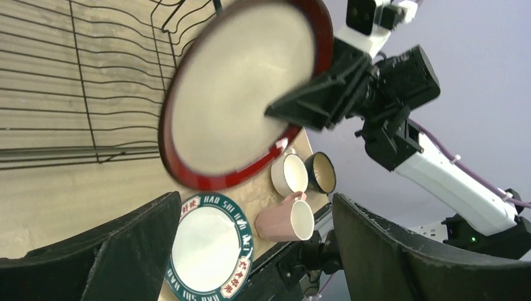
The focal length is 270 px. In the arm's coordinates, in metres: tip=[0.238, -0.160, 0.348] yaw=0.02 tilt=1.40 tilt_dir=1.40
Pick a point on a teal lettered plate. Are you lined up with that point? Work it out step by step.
Teal lettered plate: at (211, 258)
Where the gripper would land if lowered vertically: (77, 250)
Error right in the picture ~ 0.215 m
Error up in the picture ~ 0.006 m (as if seen from straight overhead; perspective puts the point's pixel below the landing spot)
Picture right, in the arm's axes = (cos(yaw), sin(yaw)) = (cos(0.02), sin(0.02)) = (1.000, 0.020)
Picture up, in the arm's axes = (-sin(yaw), cos(yaw)) = (-0.020, 1.000)
Move = error right * picture right + error up * picture up = 0.215 * (1.000, 0.020) + 0.006 * (-0.020, 1.000) = (0.215, 0.010) m
Target = tip + move = (0.238, -0.160) + (0.215, 0.010) = (0.453, -0.150) m
Length of the move = sqrt(0.215**2 + 0.010**2) = 0.215 m
Lined up (within 0.02 m)? 0.215 >= 0.02, so no
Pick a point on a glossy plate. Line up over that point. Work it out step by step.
Glossy plate: at (262, 47)
Where the gripper would land if lowered vertically: (77, 250)
Error right in the picture ~ 0.016 m
Error up in the picture ~ 0.139 m
Picture right, in the arm's axes = (cos(yaw), sin(yaw)) = (cos(0.02), sin(0.02)) = (1.000, 0.020)
Picture up, in the arm's axes = (-sin(yaw), cos(yaw)) = (-0.020, 1.000)
Move = error right * picture right + error up * picture up = 0.016 * (1.000, 0.020) + 0.139 * (-0.020, 1.000) = (0.013, 0.139) m
Target = tip + move = (0.238, -0.160) + (0.013, 0.139) = (0.251, -0.021) m
Length of the move = sqrt(0.013**2 + 0.139**2) = 0.140 m
Already lined up (within 0.02 m)? 0.140 >= 0.02, so no
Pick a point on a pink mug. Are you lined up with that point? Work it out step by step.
Pink mug: at (284, 222)
Where the gripper would land if lowered vertically: (77, 250)
Error right in the picture ~ 0.320 m
Error up in the picture ~ 0.075 m
Picture right, in the arm's axes = (cos(yaw), sin(yaw)) = (cos(0.02), sin(0.02)) = (1.000, 0.020)
Picture up, in the arm's axes = (-sin(yaw), cos(yaw)) = (-0.020, 1.000)
Move = error right * picture right + error up * picture up = 0.320 * (1.000, 0.020) + 0.075 * (-0.020, 1.000) = (0.319, 0.081) m
Target = tip + move = (0.238, -0.160) + (0.319, 0.081) = (0.557, -0.079) m
Length of the move = sqrt(0.319**2 + 0.081**2) = 0.329 m
Lined up (within 0.02 m)? 0.329 >= 0.02, so no
